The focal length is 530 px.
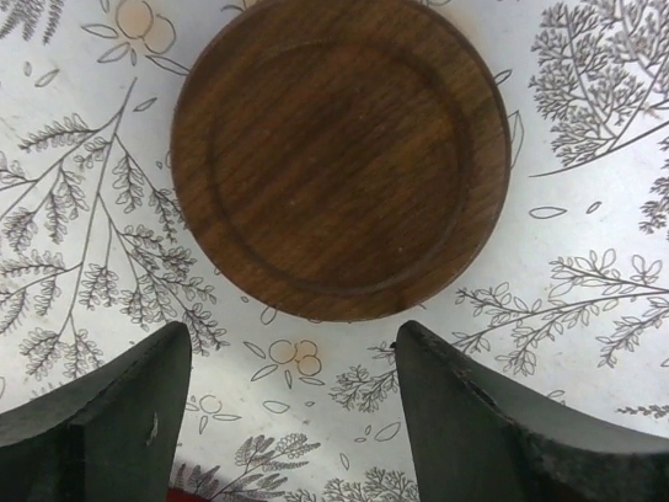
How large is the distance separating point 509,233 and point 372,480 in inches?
3.96

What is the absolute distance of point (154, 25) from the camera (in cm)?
13.9

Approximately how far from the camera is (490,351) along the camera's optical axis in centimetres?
16.2

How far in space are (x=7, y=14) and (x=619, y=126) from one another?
16.5 centimetres

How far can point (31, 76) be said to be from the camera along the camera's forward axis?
149 millimetres

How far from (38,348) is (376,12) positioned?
0.161m

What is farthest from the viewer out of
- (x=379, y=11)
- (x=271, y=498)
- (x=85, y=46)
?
(x=271, y=498)

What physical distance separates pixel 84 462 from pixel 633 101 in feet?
0.457

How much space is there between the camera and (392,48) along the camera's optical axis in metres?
0.126

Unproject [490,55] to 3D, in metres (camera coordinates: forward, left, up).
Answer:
(0.133, -0.037, 0.047)

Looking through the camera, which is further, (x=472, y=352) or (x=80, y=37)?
(x=472, y=352)

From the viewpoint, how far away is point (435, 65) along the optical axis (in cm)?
12.6

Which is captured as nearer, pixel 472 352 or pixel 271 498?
pixel 472 352

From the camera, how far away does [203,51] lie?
0.436 ft

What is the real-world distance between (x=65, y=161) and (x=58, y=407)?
99mm

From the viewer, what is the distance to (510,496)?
0.071 metres

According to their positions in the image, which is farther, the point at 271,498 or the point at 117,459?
the point at 271,498

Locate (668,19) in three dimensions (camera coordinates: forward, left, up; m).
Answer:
(0.126, -0.075, 0.052)

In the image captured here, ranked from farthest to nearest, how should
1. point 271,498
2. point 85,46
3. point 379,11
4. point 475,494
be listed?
1. point 271,498
2. point 85,46
3. point 379,11
4. point 475,494

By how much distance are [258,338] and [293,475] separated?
0.191ft

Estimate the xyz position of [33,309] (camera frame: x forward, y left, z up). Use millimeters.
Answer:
(180, 107, -21)

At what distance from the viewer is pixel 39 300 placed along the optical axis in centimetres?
17.8

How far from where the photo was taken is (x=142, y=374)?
0.333 ft
